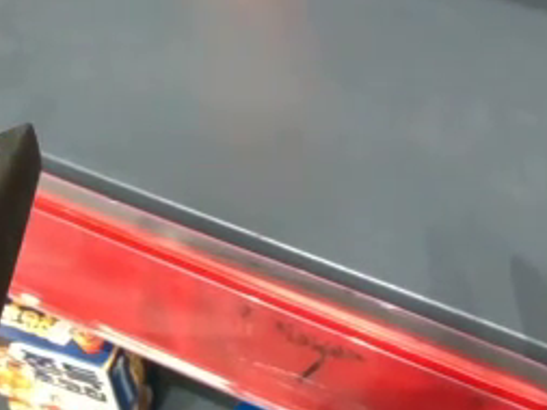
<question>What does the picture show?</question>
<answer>It shows a plain grey surface with a red strip along its edge, a colourful printed box below it and a dark object at the left edge.</answer>
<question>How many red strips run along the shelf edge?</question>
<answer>There is one red strip along the shelf edge.</answer>
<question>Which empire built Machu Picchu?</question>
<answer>The Inca Empire built Machu Picchu.</answer>
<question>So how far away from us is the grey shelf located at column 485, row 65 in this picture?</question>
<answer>27.6 cm</answer>
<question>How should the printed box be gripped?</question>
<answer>Gently by its sides, without crushing it.</answer>
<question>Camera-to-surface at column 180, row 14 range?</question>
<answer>29.0 cm</answer>
